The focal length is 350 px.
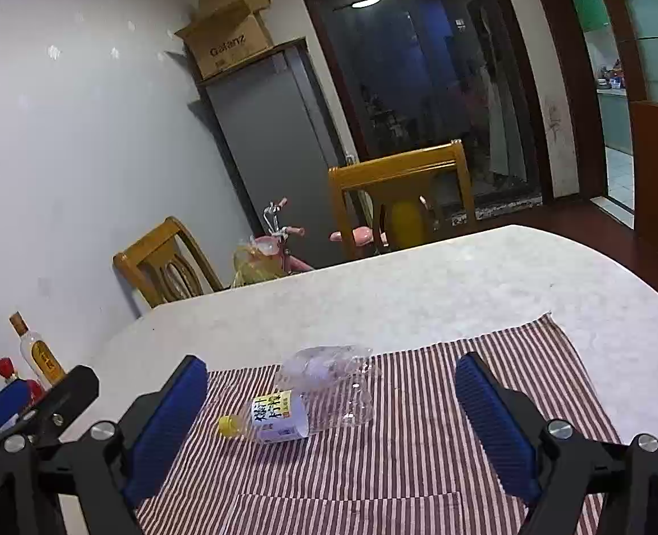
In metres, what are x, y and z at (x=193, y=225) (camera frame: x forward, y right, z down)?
(1.562, -0.643, -0.196)

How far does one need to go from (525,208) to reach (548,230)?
50.7 cm

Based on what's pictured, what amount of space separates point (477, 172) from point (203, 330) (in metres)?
2.71

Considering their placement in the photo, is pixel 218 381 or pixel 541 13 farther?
pixel 541 13

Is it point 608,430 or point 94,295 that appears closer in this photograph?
point 608,430

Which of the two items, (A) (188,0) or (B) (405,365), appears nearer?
(B) (405,365)

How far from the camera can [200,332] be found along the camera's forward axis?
2.559ft

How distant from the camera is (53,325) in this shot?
754 millimetres

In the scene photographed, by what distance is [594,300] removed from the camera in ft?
1.43

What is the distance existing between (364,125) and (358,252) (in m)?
1.77

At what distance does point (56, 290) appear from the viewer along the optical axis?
79.1cm

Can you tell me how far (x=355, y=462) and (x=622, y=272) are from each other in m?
0.54

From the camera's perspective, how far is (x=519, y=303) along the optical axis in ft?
1.67

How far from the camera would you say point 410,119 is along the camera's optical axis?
256.0cm

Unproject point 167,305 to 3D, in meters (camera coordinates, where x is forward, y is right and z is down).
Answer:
(1.000, -0.501, 0.118)

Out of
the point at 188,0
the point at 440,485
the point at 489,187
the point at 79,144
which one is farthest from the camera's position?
the point at 489,187

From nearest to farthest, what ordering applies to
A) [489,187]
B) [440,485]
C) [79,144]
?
[440,485] → [79,144] → [489,187]

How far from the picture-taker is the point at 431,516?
0.27 m

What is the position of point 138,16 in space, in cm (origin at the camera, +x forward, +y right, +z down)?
(125.8, -99.4, -129.0)

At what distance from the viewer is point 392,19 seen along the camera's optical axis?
2162 millimetres

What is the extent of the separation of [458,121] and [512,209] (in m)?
0.86

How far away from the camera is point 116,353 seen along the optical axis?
2.668ft
